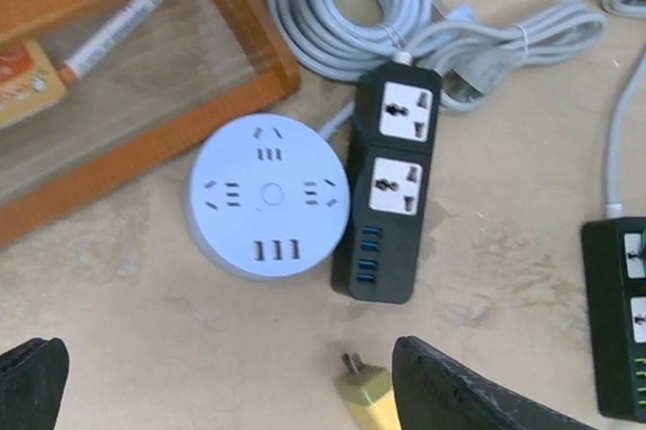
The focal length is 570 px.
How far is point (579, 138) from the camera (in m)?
0.480
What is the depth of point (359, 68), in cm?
40.2
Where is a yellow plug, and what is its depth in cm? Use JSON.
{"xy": [366, 388], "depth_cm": 36.5}
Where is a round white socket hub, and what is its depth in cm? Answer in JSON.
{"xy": [269, 183], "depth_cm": 37.2}
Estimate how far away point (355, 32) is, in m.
0.390
